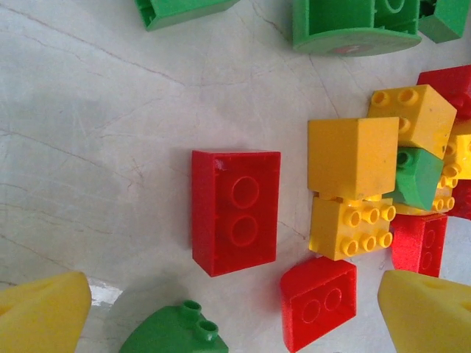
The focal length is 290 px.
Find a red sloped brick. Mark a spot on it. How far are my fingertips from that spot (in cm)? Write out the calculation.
Where the fingertips would meet: at (233, 286), depth ≈ 9.3 cm
Red sloped brick: at (318, 301), depth ≈ 14.7 cm
Forward = object depth − fingertip depth = 14.7 − 9.3 = 5.4 cm
Right of the fingertips ≈ 4.4 cm
Down from the fingertips ≈ 2.8 cm
Straight-line distance = √(forward² + right² + down²) = √(5.4² + 4.4² + 2.8²) = 7.5 cm
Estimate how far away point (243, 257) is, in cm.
11.8
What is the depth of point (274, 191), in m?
0.12
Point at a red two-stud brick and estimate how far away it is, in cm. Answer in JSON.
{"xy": [235, 212], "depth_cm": 11.5}
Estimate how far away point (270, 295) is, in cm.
15.9
